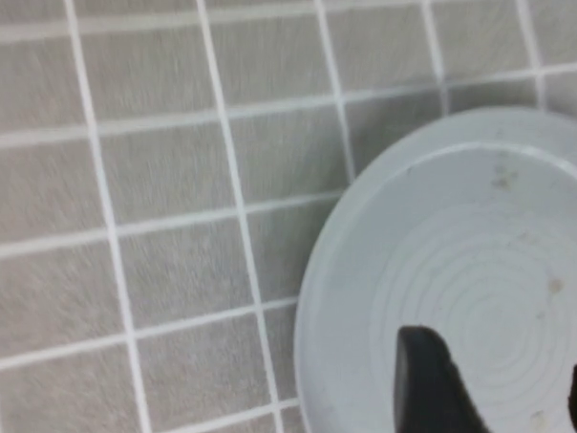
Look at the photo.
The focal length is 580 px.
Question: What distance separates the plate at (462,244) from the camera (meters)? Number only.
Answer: 0.269

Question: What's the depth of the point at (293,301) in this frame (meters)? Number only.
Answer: 0.245

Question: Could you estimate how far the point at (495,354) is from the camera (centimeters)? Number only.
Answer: 27.0

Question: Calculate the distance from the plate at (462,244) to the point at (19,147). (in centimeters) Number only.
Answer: 19.3

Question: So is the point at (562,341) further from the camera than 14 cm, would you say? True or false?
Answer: True.

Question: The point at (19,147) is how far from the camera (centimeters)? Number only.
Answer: 22.0

